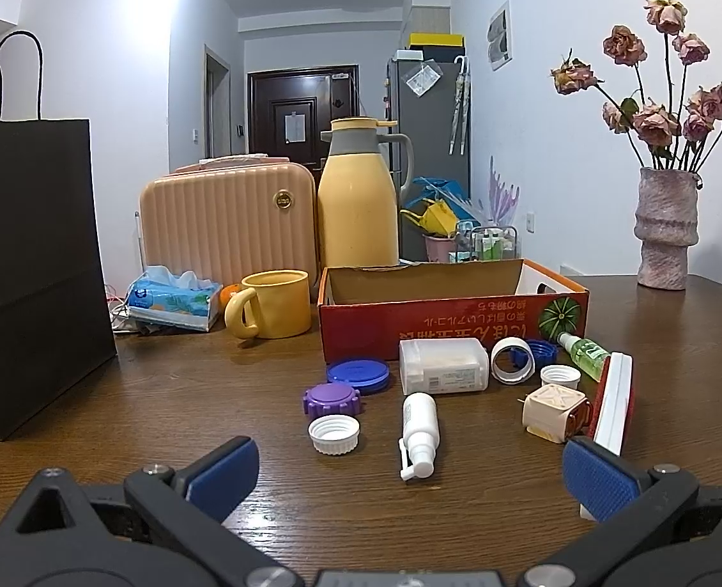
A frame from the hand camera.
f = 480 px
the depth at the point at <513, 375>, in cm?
47.4
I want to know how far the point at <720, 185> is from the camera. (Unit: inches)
32.9
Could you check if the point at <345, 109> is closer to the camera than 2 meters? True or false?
False
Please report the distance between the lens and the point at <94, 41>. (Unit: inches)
100.0
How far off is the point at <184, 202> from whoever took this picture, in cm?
75.6
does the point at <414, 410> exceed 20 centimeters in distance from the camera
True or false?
True
